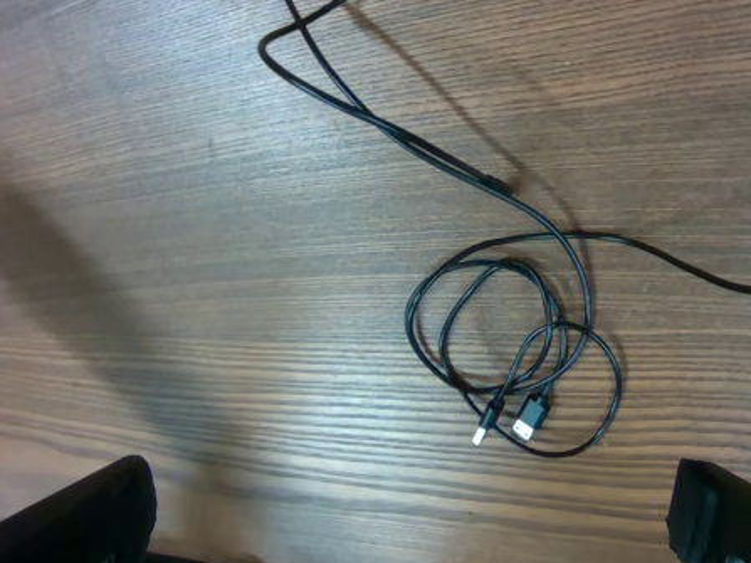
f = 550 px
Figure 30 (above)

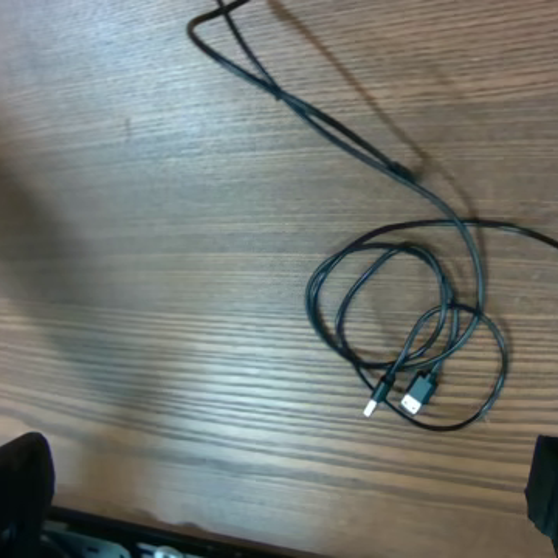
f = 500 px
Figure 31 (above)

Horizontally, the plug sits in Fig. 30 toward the right.
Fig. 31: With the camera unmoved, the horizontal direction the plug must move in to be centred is left.
